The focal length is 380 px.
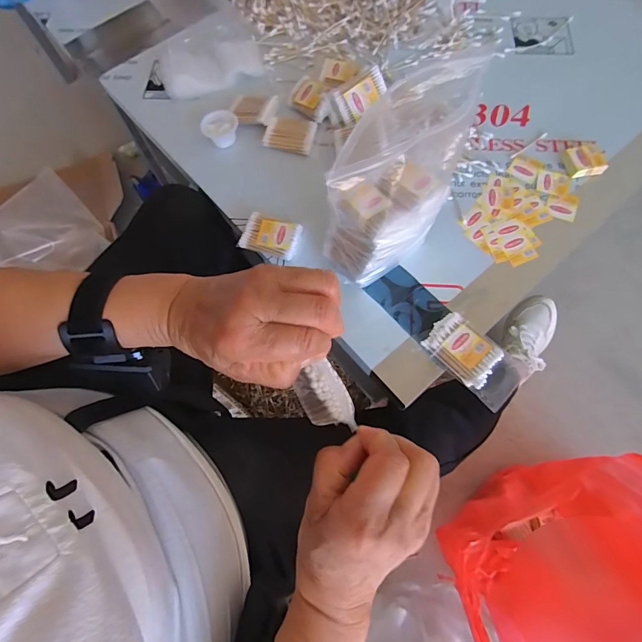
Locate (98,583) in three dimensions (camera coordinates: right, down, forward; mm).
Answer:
(-93, 110, 161)

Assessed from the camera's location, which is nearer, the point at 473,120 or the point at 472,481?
the point at 473,120

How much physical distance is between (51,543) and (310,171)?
0.511 meters

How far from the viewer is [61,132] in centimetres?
141.0

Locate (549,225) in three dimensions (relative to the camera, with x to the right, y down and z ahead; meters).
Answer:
(0.306, -0.127, 0.515)

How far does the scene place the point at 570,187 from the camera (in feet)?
1.752

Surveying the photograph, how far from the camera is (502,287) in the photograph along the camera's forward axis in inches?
19.26

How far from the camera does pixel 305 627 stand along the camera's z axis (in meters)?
0.232

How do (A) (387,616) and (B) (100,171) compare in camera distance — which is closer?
(A) (387,616)

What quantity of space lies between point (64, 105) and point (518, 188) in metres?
1.562

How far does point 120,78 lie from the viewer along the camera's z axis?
0.641 m

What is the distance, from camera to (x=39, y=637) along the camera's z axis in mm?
138

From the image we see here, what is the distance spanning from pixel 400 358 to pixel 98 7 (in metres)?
0.856

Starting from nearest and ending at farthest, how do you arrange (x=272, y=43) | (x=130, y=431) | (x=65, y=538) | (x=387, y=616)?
(x=65, y=538) < (x=130, y=431) < (x=272, y=43) < (x=387, y=616)

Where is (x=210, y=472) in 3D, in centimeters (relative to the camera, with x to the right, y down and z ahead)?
(-9.1, 12.5, 31.7)

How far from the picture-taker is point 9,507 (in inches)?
6.18

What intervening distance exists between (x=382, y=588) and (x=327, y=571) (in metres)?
0.657

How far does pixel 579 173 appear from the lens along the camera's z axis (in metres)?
0.534

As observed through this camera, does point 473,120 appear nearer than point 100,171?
Yes

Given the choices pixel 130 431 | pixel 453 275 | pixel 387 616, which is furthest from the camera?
pixel 387 616

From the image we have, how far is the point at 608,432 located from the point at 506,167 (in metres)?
0.668

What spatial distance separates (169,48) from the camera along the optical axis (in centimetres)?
64.7

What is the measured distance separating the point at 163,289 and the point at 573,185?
558 millimetres
